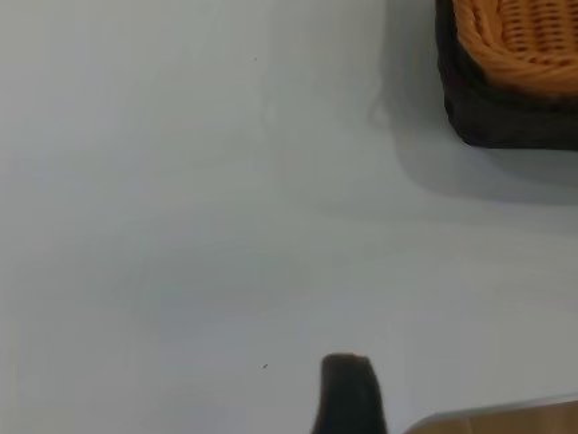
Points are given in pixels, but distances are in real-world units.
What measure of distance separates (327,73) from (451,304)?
186 mm

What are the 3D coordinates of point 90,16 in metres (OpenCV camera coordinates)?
(-0.143, -0.144, 0.587)

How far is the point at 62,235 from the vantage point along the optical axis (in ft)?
1.67

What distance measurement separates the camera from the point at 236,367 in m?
0.48

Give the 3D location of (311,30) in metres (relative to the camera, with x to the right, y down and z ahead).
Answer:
(0.016, -0.135, 0.595)

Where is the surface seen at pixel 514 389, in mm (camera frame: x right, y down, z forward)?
(130, 100, 483)

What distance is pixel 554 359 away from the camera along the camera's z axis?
493 millimetres

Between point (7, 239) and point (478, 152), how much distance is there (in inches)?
12.24

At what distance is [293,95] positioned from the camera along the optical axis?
56.8 cm

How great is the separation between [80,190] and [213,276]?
105 millimetres

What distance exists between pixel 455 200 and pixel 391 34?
13.9 centimetres

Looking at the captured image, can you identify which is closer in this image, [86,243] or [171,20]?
[86,243]

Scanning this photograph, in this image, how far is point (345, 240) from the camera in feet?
1.71

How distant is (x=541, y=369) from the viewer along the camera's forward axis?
0.49 meters

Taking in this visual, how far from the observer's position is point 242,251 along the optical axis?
1.678 feet

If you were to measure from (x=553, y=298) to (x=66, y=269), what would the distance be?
29.9 centimetres

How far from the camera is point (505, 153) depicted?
0.56 meters

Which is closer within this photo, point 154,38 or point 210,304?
point 210,304

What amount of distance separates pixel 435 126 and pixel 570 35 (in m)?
0.10

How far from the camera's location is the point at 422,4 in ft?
2.01
